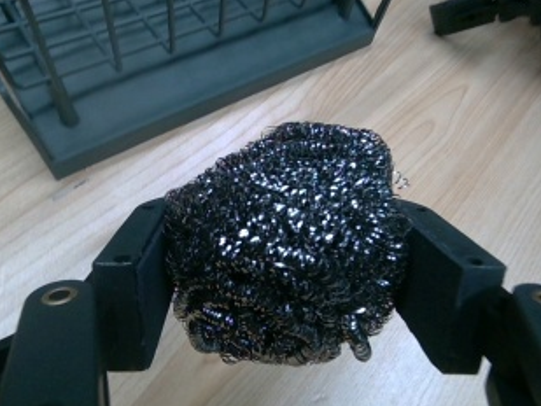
Query: Report the depth value at the basket at (135,65). I need it in cm. Answer in JSON.
Result: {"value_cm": 20.2}
Query: Who's farther from the camera here, the point at (140,249) or the point at (512,119)? Answer in JSON.
Result: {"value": "point at (512,119)"}
Query: Compared with the point at (396,114), is the point at (125,324) closer to the camera? Answer in JSON.
Result: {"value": true}
Query: Distance to the point at (470,182) exceeds distance to the point at (112,126) by how much (cm)? Answer in JSON.
Result: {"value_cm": 4.6}
Query: What is the distance between the camera and the point at (435,289) (cm)? Answer in JSON.
Result: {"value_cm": 7.8}
Query: Length of the straight line joining the basket at (135,65) and the point at (470,182) (cm)? Answer in JSON.
Result: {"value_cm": 20.5}
Query: So how far is the point at (112,126) from the point at (512,119) (cm)? Answer in JSON.
Result: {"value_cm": 25.7}
